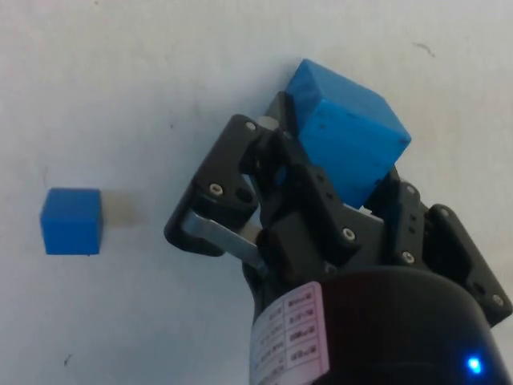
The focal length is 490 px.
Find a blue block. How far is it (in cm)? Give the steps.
Pixel: (72, 220)
Edge pixels: (71, 188), (71, 253)
Span in pixels = 253 - 188 = 65 px
Actual span: about 3.9 cm
Depth = focal length * actual span / span in pixels = 490 * 3.9 / 65 = 29.4 cm
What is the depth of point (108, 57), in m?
0.253
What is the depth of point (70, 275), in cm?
33.7
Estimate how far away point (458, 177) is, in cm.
32.6
